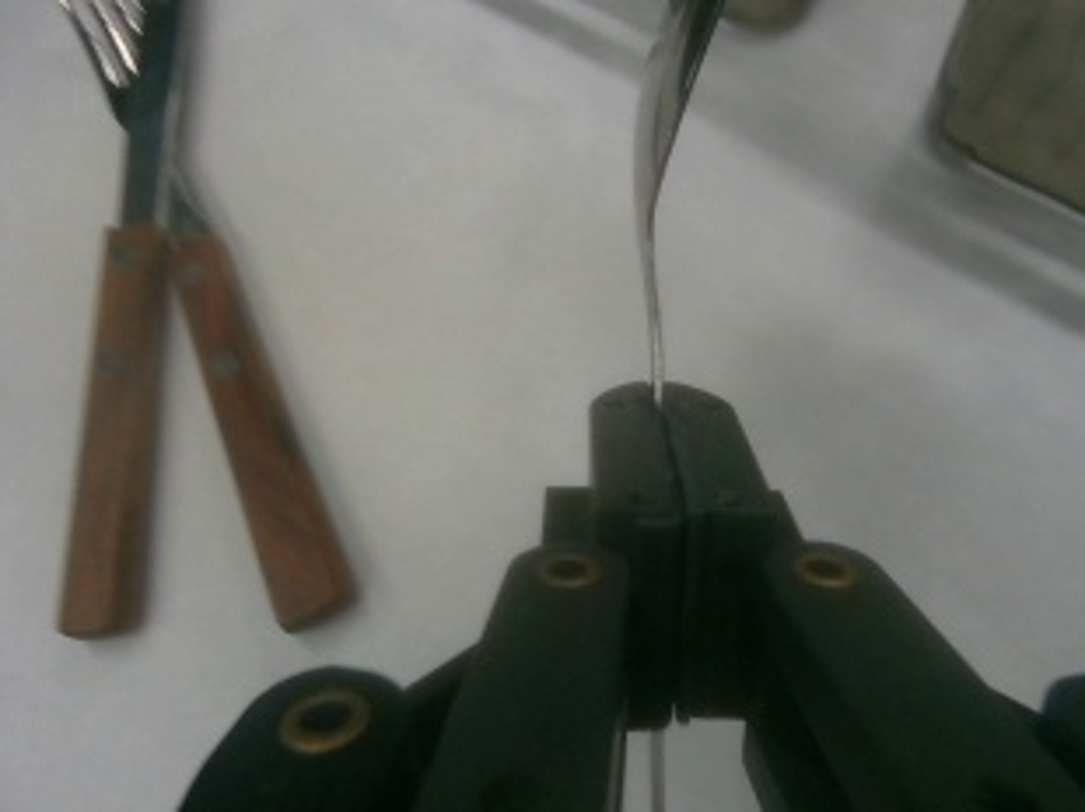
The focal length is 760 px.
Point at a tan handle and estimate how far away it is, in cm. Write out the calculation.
Location: (306, 572)
Endpoints: (224, 440), (287, 419)
Size in pixels = sqrt((287 - 224)^2 + (440 - 419)^2) = 66 px
True size ≈ 1.4 cm
Distance from the camera = focal length * true size / size in pixels = 760 * 1.4 / 66 = 16.1 cm
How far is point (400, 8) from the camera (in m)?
0.20
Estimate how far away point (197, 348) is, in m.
0.17
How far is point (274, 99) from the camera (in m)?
0.20
